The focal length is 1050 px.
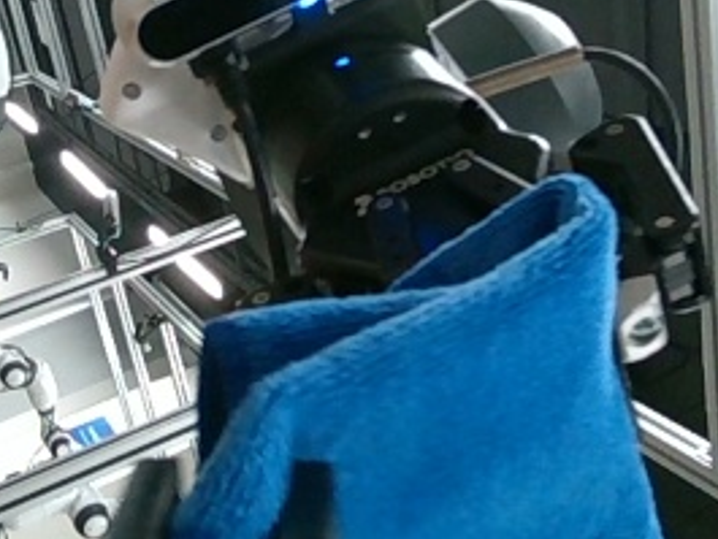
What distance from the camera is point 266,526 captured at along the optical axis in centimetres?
13.6

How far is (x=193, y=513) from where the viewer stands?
0.136 metres

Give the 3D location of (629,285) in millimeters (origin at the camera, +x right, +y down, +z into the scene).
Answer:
(71, 4, 281)

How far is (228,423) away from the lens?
0.150 metres

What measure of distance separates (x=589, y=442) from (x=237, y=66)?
178 millimetres

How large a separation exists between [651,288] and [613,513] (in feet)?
0.384

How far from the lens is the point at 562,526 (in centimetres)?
17.2

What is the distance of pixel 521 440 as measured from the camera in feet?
0.541

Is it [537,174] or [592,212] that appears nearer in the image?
[592,212]

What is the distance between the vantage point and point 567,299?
0.164 metres

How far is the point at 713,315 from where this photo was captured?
1251 millimetres

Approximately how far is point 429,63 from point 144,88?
8.6 cm

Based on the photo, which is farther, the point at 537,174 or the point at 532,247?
the point at 537,174

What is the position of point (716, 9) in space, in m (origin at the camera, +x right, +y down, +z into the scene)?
(0.364, -0.265, 1.068)

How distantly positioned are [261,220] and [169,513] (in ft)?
0.613

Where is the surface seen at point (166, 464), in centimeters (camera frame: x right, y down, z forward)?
(-3.0, 3.0, 16.2)

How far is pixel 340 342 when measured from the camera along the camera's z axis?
0.498ft

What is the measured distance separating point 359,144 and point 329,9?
0.046 meters

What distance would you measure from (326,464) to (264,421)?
1.5 centimetres

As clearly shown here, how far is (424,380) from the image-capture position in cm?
15.4
